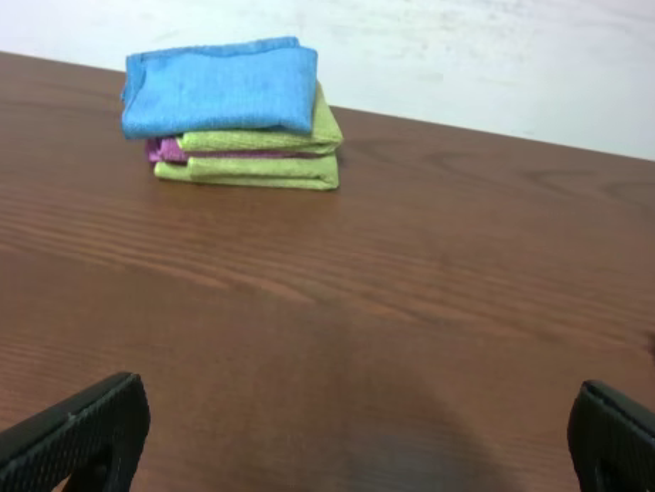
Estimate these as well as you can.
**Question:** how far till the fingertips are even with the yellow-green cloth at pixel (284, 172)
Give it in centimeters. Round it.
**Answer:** ~34 centimeters.

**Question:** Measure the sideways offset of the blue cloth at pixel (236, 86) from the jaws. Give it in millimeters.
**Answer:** 106 millimeters to the left.

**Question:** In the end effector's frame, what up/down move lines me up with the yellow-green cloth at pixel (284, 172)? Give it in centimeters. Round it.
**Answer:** 6 centimeters down.

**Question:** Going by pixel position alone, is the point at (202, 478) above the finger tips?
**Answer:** No.

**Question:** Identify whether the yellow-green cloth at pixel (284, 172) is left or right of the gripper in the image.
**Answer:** Left.

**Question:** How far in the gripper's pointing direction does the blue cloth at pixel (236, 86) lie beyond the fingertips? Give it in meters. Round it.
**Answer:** ~0.35 meters.

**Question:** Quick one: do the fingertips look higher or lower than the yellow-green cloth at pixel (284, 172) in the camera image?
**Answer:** Lower.

